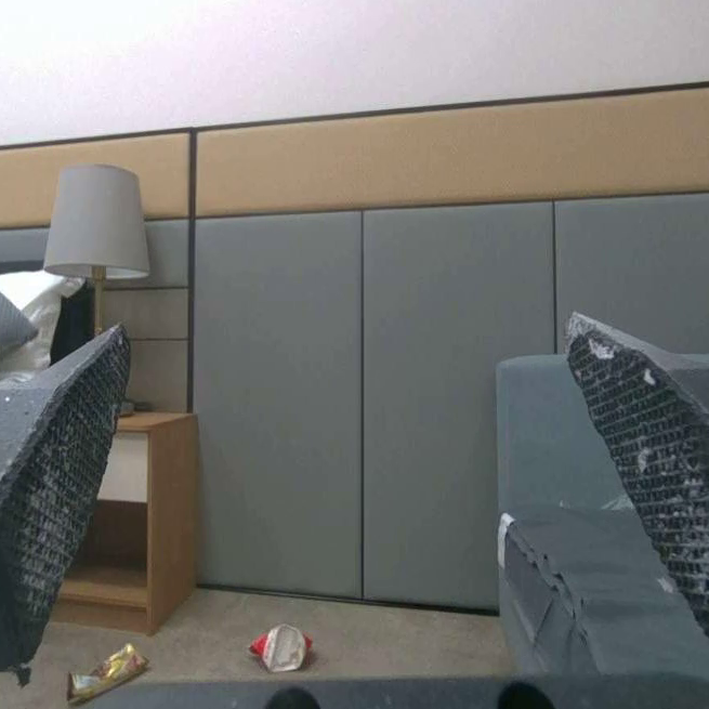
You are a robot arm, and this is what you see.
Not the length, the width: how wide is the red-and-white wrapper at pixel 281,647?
approx. 0.12 m

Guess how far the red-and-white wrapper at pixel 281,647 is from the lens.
approx. 1.22 m

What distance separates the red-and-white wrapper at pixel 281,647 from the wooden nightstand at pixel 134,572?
approx. 0.49 m

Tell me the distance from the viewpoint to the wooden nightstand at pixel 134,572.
approx. 1.47 m

